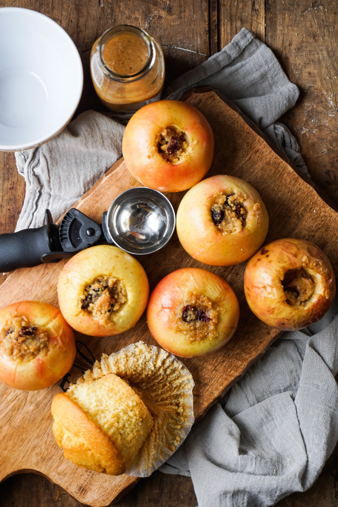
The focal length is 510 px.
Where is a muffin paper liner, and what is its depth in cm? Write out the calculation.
Location: (157, 398)
Edge pixels: (140, 341), (169, 457)
Apparent size = √((169 − 140)² + (457 − 341)²) = 120 px
True size ≈ 10.1 cm
Depth = focal length × true size ÷ apparent size = 510 × 10.1 ÷ 120 = 42.9 cm
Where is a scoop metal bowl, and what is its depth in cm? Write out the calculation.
Location: (140, 220)
Edge pixels: (107, 230), (173, 211)
Apparent size = √((173 − 107)² + (230 − 211)²) = 69 px
True size ≈ 6.0 cm
Depth = focal length × true size ÷ apparent size = 510 × 6.0 ÷ 69 = 44.3 cm
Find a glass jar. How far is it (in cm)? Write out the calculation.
Location: (126, 68)
Edge pixels: (123, 25), (131, 113)
Apparent size = √((131 − 123)² + (113 − 25)²) = 88 px
True size ≈ 7.1 cm
Depth = focal length × true size ÷ apparent size = 510 × 7.1 ÷ 88 = 41.1 cm
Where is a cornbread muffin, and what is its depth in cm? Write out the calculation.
Location: (125, 412)
Edge pixels: (64, 450), (189, 373)
Apparent size = √((189 − 64)² + (450 − 373)²) = 147 px
True size ≈ 11.9 cm
Depth = focal length × true size ÷ apparent size = 510 × 11.9 ÷ 147 = 41.3 cm
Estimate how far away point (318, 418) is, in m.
0.454
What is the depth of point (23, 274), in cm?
44.3
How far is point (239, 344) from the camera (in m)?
0.453
